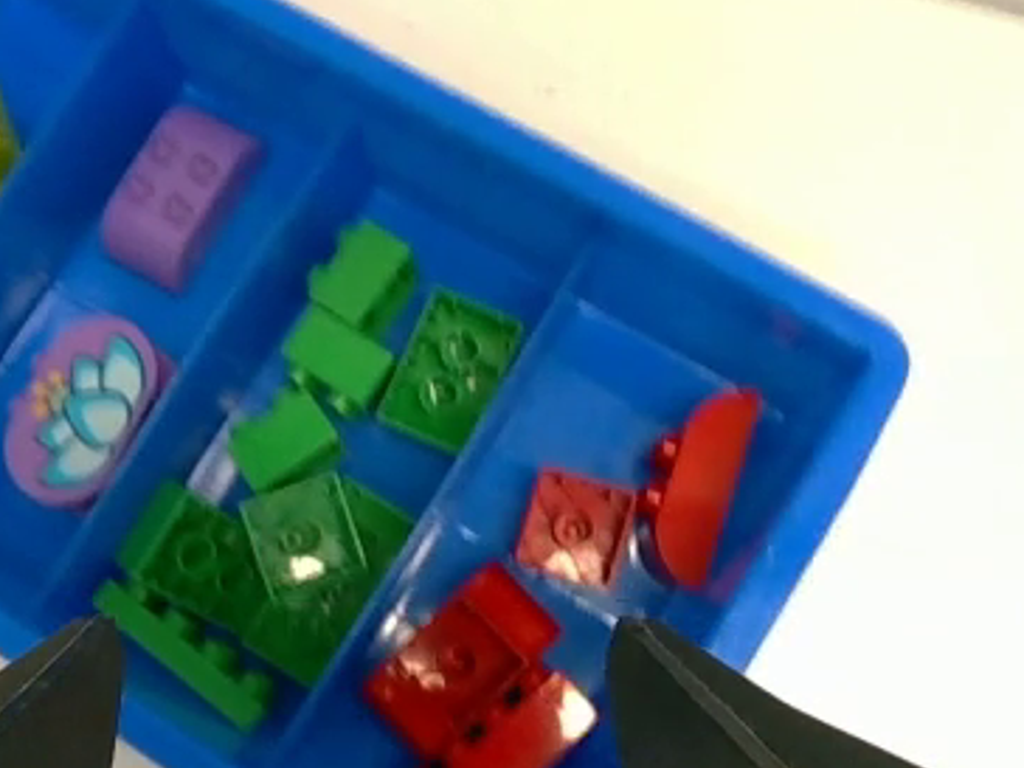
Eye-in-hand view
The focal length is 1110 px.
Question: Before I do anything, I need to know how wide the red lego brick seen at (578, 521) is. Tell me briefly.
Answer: Just about 0.031 metres.

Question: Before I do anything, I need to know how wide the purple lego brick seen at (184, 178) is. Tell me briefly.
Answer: Just about 0.035 metres.

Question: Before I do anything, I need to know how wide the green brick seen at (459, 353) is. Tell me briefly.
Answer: Just about 0.032 metres.

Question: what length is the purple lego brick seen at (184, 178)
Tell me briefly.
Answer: Approximately 0.058 metres.

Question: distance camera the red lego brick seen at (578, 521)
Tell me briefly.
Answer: Its depth is about 0.345 metres.

